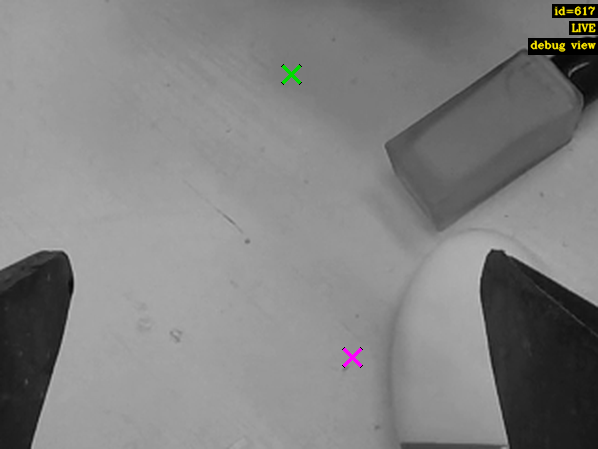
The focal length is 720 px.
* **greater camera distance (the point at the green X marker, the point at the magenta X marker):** the point at the green X marker
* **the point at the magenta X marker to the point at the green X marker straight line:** 0.128 metres
